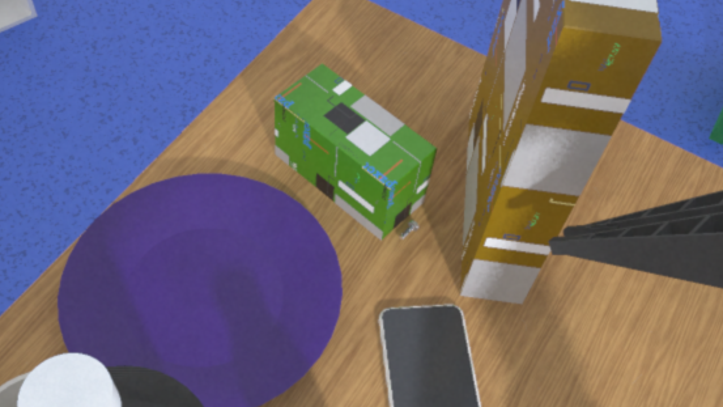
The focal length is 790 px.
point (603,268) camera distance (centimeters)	67.1
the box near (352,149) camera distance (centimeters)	62.6
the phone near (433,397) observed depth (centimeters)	58.5
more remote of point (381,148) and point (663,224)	point (381,148)
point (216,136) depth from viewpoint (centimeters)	72.1
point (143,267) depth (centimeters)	63.4
